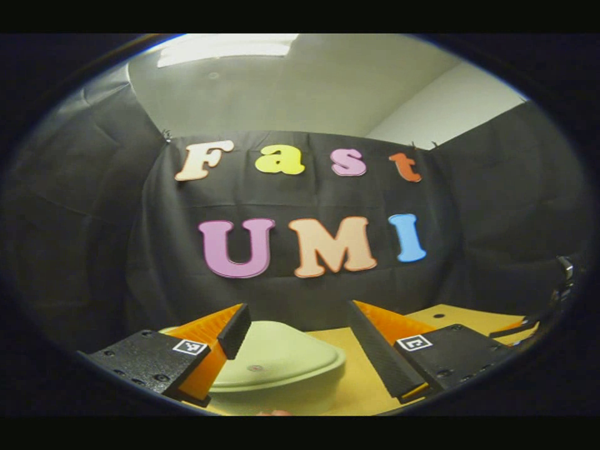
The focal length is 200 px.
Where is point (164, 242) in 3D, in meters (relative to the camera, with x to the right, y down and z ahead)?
(-0.622, 0.088, 0.742)

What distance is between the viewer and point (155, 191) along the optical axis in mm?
801

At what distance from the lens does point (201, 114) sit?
1.930 metres

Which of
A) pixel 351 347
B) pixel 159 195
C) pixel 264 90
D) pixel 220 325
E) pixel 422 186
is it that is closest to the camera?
pixel 220 325

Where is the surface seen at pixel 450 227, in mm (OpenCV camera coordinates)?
(792, 10, 813)

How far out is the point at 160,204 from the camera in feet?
2.575

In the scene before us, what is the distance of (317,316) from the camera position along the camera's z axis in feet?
2.472

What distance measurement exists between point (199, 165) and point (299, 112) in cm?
189.1

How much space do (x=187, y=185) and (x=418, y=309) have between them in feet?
4.500

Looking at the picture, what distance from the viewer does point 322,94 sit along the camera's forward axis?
1868 millimetres

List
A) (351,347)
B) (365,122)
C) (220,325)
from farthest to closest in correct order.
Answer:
1. (365,122)
2. (351,347)
3. (220,325)

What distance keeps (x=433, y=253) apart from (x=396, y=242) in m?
0.243

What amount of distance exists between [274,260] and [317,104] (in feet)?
7.510

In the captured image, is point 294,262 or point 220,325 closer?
point 220,325

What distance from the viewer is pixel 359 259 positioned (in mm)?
827

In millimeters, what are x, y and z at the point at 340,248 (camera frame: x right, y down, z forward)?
(178, 116, 836)

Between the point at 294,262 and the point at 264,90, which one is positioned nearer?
the point at 294,262

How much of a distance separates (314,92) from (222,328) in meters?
2.560

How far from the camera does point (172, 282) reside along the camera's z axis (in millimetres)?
697

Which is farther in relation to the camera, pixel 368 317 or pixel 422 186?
pixel 422 186

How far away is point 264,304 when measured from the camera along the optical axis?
0.738m

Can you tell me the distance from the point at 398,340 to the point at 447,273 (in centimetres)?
109.3

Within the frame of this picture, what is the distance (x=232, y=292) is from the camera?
73.4cm
